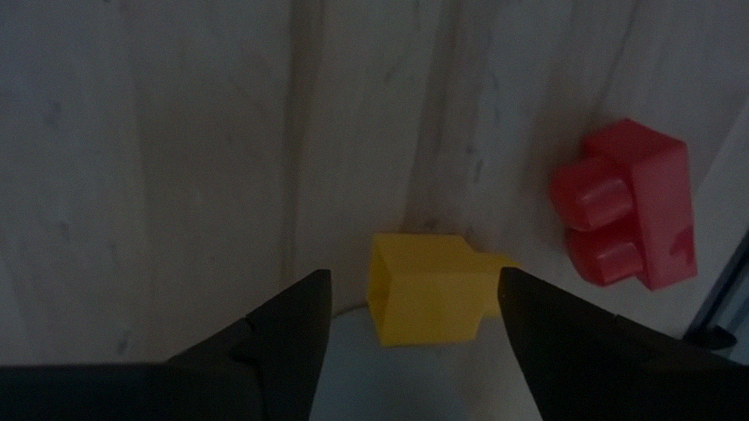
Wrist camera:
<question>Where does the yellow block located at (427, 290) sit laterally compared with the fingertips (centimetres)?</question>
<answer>right by 0.7 centimeters</answer>
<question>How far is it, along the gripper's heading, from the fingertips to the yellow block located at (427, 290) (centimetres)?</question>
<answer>1.9 centimeters</answer>
